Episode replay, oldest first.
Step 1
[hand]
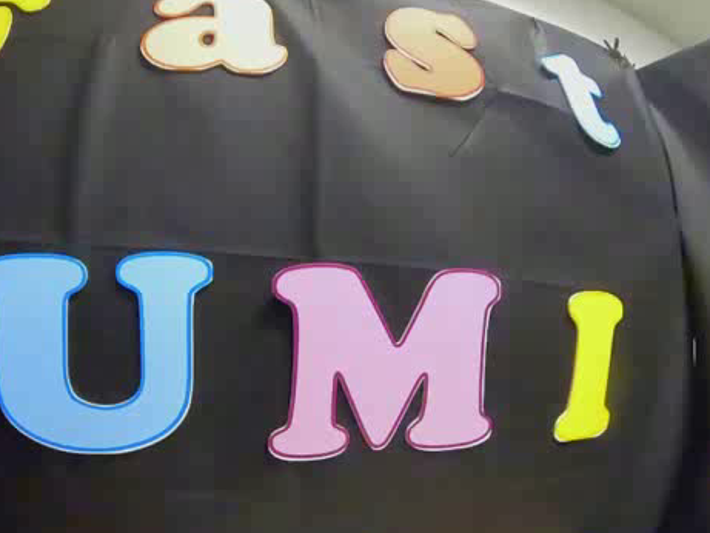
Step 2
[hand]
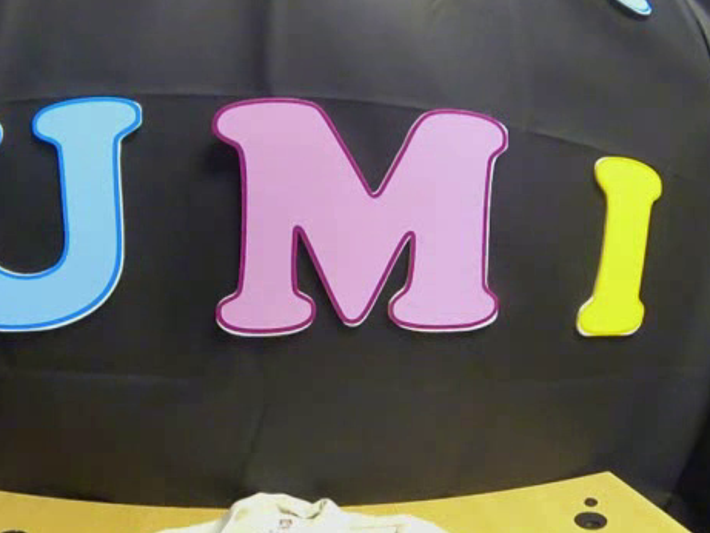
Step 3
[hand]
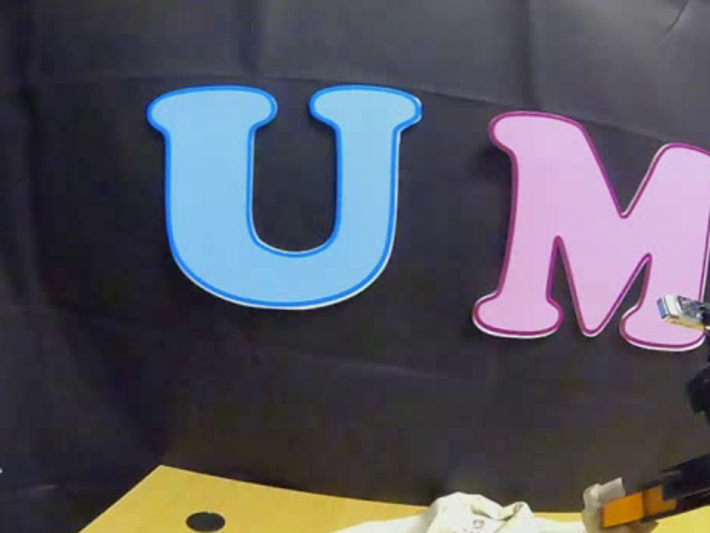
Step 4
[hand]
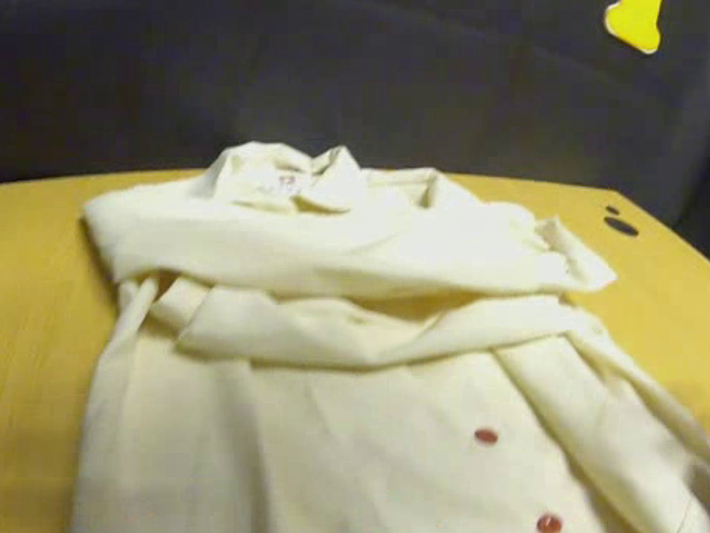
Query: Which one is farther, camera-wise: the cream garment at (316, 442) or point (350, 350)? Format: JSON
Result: {"value": "point (350, 350)"}
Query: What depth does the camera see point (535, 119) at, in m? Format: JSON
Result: {"value_m": 0.589}
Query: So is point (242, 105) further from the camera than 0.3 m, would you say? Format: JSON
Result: {"value": true}
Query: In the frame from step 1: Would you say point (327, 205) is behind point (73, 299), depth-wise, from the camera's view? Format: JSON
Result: {"value": true}
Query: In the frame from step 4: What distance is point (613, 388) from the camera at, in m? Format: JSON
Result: {"value_m": 0.290}
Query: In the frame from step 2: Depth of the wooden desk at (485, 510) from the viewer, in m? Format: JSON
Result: {"value_m": 0.613}
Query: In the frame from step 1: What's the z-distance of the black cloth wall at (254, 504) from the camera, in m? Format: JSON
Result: {"value_m": 0.606}
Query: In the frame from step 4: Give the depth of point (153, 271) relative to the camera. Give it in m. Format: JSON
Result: {"value_m": 0.316}
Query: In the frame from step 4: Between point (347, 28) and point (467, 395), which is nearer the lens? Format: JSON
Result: {"value": "point (467, 395)"}
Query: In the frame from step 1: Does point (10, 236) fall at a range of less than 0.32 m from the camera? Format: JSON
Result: {"value": false}
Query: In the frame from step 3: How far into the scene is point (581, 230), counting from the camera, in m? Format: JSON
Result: {"value_m": 0.560}
